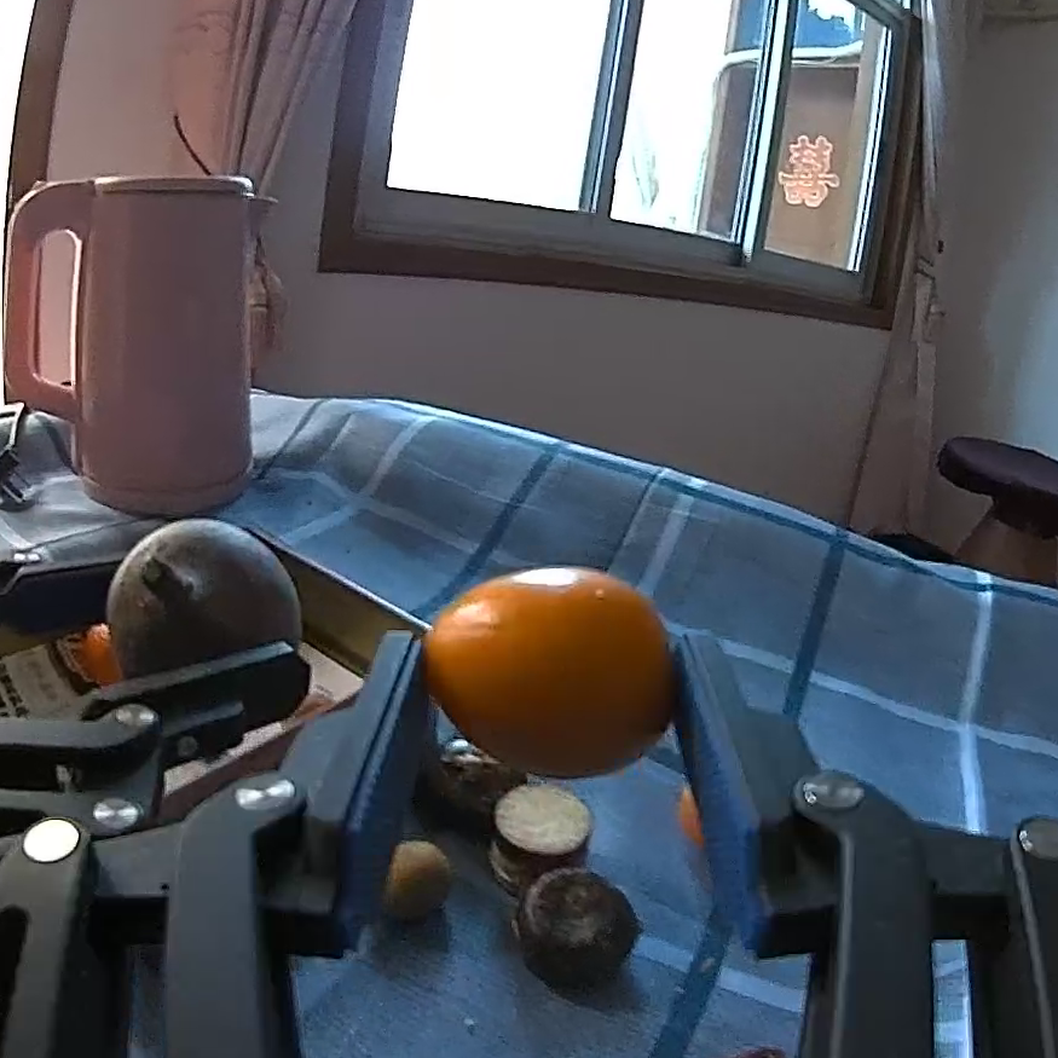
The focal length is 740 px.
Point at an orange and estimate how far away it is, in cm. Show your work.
Location: (549, 670)
Edges: (540, 568), (559, 777)
Size in the image = √((559 - 540)² + (777 - 568)²) = 210 px
Actual size ≈ 3.2 cm
Distance = focal length × actual size / size in the image = 740 × 3.2 / 210 = 11.3 cm
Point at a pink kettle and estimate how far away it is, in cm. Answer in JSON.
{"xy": [159, 392], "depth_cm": 44.5}
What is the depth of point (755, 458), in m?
2.073
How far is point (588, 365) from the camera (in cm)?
161.2
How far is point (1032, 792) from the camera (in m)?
0.291
